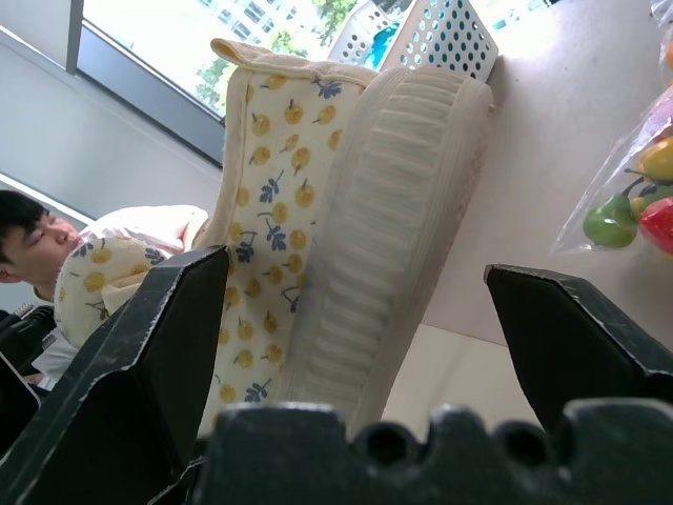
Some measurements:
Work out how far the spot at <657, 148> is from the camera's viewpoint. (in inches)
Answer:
9.4 in
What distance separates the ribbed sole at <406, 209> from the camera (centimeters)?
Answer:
9.3 cm
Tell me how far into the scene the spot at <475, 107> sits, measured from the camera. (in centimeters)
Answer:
9.4 cm
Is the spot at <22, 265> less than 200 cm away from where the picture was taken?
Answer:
Yes
